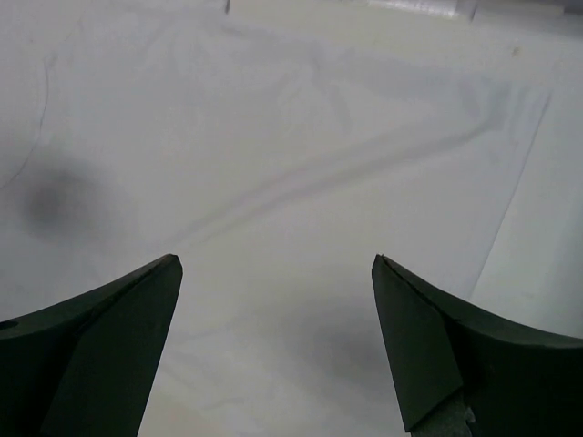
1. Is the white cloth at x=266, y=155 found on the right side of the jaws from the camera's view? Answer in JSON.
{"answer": false}
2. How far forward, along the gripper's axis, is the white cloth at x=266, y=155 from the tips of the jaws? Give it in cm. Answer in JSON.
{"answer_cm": 21.6}
